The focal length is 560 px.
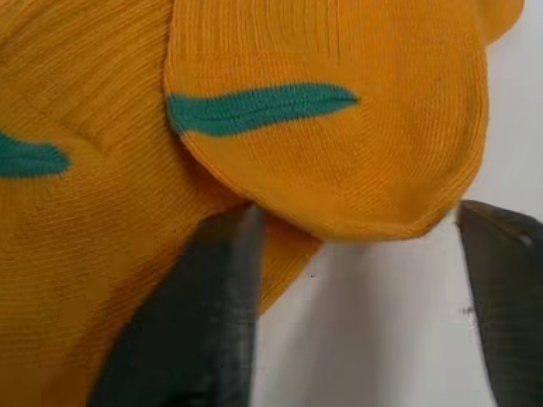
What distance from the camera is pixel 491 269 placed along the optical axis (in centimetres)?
8.4

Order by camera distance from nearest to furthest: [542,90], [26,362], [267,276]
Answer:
[26,362], [267,276], [542,90]

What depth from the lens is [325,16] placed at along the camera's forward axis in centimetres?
12.9

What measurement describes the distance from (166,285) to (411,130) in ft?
0.240

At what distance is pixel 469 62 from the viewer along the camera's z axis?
0.423 feet

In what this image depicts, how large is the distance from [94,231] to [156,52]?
40 mm

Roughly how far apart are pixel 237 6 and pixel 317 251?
0.184 ft

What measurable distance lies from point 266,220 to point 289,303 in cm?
1.7

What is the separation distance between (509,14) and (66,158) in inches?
6.14

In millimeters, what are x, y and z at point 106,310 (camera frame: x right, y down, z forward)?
(-26, 17, 90)

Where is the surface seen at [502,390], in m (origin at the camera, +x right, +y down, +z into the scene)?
(0.033, 0.027, 0.080)

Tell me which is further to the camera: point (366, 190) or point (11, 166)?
point (366, 190)

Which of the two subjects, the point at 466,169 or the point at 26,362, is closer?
the point at 26,362

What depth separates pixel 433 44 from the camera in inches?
5.18

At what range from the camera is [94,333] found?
0.089 metres

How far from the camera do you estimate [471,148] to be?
0.386ft

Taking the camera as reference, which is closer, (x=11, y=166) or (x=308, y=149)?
(x=11, y=166)

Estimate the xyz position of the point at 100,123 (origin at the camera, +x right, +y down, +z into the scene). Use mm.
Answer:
(-31, -15, 101)

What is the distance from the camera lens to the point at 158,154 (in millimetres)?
104

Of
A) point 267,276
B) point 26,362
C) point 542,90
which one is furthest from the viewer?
point 542,90

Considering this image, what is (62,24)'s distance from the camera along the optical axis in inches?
4.05

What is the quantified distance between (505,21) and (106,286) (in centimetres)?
15.6

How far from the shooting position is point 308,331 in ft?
0.362
